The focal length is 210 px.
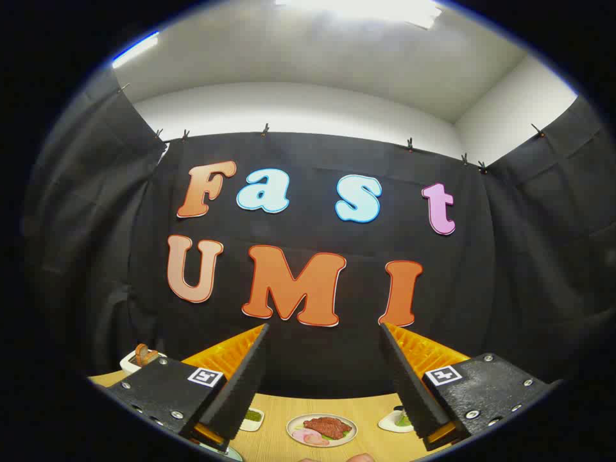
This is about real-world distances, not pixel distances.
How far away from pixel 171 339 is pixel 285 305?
0.644 meters

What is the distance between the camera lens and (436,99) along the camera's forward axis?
1415 mm

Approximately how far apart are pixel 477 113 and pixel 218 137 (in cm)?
223.4

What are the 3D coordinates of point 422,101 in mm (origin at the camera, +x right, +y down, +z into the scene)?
(1121, -1554, 1514)

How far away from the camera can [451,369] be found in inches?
2.26

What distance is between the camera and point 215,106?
1409 millimetres

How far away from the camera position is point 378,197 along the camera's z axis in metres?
0.825

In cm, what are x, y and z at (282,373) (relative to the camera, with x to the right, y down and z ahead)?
(-11.5, 62.8, 62.9)

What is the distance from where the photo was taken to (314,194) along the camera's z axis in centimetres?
84.5

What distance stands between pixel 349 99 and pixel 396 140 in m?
0.742

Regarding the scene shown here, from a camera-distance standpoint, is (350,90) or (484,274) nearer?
(484,274)

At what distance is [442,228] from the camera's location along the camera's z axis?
759 mm

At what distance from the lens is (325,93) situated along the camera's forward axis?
1550 millimetres

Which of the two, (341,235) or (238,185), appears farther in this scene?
(238,185)

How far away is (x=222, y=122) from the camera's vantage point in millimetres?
1357

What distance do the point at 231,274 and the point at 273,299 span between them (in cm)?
19.8

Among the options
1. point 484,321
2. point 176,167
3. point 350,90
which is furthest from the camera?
point 350,90
